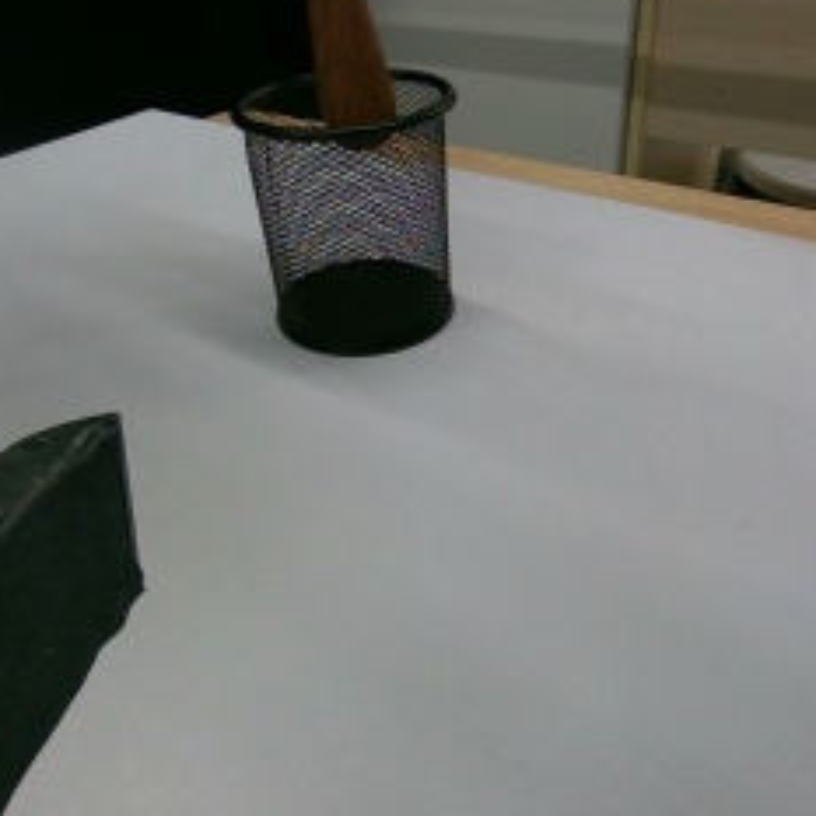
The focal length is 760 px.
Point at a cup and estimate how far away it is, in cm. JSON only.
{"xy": [355, 215], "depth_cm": 29.4}
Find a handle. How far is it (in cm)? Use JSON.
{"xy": [348, 43], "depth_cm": 30.6}
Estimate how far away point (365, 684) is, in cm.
19.7
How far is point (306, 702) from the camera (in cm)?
19.4
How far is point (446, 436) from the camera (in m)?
0.28
